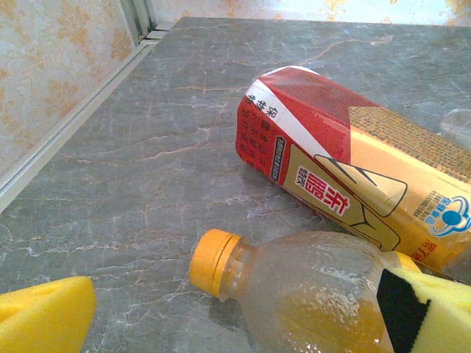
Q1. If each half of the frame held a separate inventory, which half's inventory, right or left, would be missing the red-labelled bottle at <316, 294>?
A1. left

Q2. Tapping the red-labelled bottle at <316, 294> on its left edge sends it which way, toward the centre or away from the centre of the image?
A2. away from the centre

